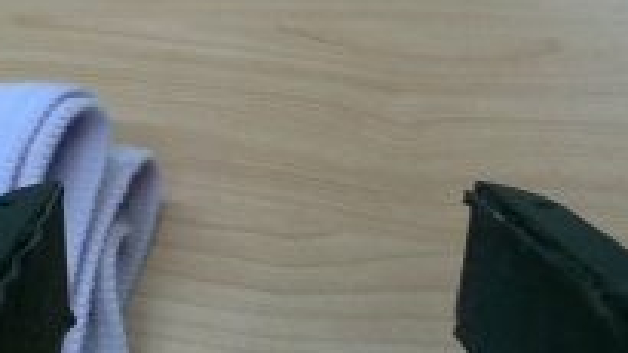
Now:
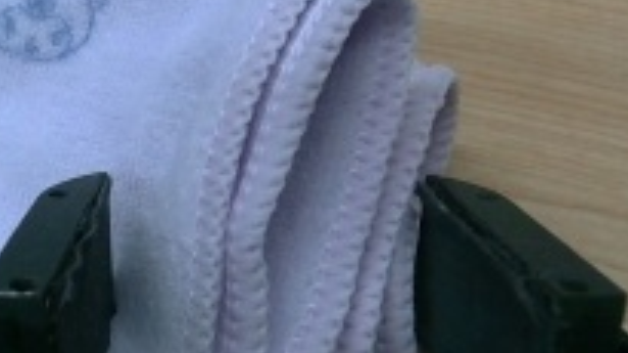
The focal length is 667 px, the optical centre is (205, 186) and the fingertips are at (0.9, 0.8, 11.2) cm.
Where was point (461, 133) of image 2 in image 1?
[170, 192]
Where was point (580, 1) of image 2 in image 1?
[253, 111]
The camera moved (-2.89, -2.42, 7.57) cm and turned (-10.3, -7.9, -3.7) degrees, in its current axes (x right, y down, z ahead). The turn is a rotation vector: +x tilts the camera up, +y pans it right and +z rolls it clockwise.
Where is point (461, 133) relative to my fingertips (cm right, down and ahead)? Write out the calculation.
Same point in image 1: (170, 192)
Lens distortion: small
Without the rotation = (170, 192) rotated by (10.3, 7.9, 3.7) degrees = (266, 71)
Shift in x = 266 - 461 = -195 px
Pixels from centre = 266 - 205 = 61 px
Depth = (focal length × move right - pixels from centre × move ahead) / shift = (667 × (-2.89) - 61 × 7.57) / (-195) = (-1927.63 - 461.77) / (-195) = -2389.4 / (-195) = 12.3 cm
Right of the camera = (x - centre x) × depth / focal length = (461 - 205) × 12.3 / 667 = 4.7 cm
Down from the camera = (y - centre y) × depth / focal length = (133 - 186) × 12.3 / 667 = -1.0 cm
Offset = (right, down, depth) - fingertips = (4.7, -1.0, 12.3) - (0.9, 0.8, 11.2) = (3.8, -1.8, 1.1) cm
Would closing now pinch that exact spot? no
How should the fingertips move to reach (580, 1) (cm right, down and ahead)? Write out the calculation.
Same point in image 1: (253, 111)
Lens distortion: small
Without the rotation = (253, 111) rotated by (10.3, 7.9, 3.7) degrees = (360, -11)
Shift in x = 360 - 580 = -220 px
Pixels from centre = 360 - 205 = 155 px
Depth = (focal length × move right - pixels from centre × move ahead) / shift = (667 × (-2.89) - 155 × 7.57) / (-220) = (-1927.63 - 1173.35) / (-220) = -3100.98 / (-220) = 14.1 cm
Right of the camera = (x - centre x) × depth / focal length = (580 - 205) × 14.1 / 667 = 7.9 cm
Down from the camera = (y - centre y) × depth / focal length = (1 - 186) × 14.1 / 667 = -3.9 cm
Offset = (right, down, depth) - fingertips = (7.9, -3.9, 14.1) - (0.9, 0.8, 11.2) = (7.0, -4.7, 2.9) cm
Would closing now pinch that exact spot? no
